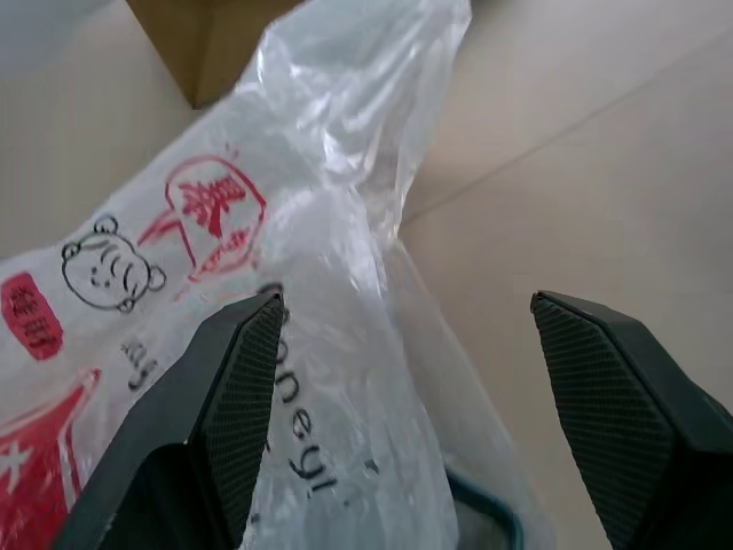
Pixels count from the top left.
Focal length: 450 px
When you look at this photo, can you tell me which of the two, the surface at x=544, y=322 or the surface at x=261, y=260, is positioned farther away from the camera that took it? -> The surface at x=261, y=260 sits farther back.
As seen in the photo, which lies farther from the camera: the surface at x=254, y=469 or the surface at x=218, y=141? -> The surface at x=218, y=141 is further away.
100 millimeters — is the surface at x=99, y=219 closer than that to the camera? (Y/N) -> N
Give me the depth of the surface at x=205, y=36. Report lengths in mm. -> Somewhere near 280 millimeters.
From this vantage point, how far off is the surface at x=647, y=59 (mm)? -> It's roughly 233 millimeters from the lens.
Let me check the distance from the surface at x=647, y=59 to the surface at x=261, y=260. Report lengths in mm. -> Somewhere around 226 millimeters.
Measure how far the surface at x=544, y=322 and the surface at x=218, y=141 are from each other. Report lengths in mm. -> I get 134 millimeters.
